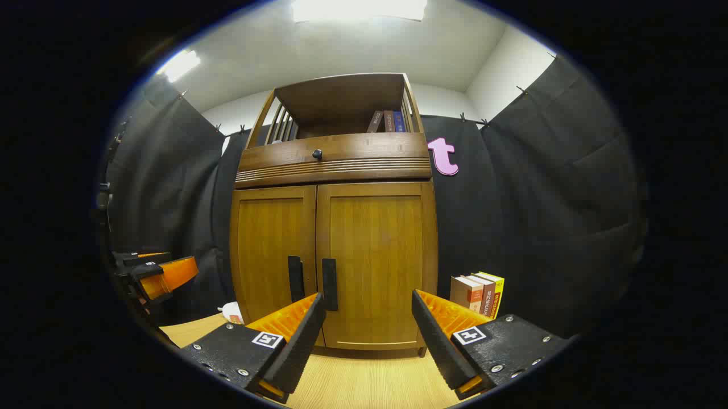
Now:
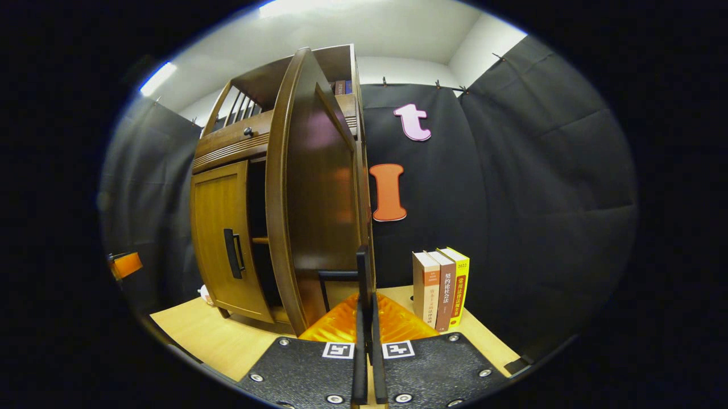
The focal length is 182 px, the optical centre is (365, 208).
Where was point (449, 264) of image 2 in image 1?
[490, 283]
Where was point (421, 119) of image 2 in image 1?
[449, 153]
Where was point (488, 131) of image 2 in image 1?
[507, 165]
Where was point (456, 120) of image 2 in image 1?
[479, 154]
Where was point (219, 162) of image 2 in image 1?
[276, 181]
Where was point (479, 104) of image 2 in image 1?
[500, 138]
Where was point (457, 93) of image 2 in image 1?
[479, 126]
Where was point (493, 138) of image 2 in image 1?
[512, 173]
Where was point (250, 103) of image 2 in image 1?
[289, 119]
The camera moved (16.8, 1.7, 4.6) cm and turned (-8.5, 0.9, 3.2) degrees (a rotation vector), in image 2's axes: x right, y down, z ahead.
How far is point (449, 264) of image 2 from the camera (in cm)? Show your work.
Match in image 1: (490, 283)
Lens distortion: too large to triangulate
Estimated depth ≈ 38.2 cm
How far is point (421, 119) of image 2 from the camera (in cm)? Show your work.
Match in image 1: (449, 153)
Lens distortion: too large to triangulate
Estimated depth ≈ 90.1 cm
